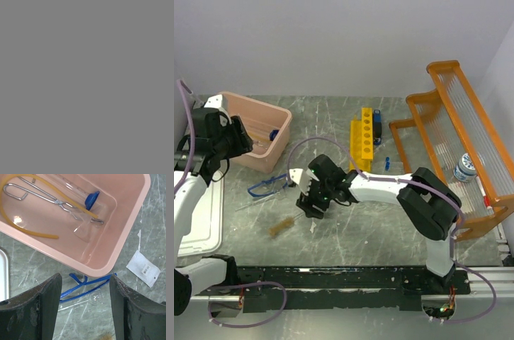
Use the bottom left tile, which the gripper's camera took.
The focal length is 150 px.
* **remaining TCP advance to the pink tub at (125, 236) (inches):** 3.9
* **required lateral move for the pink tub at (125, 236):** right
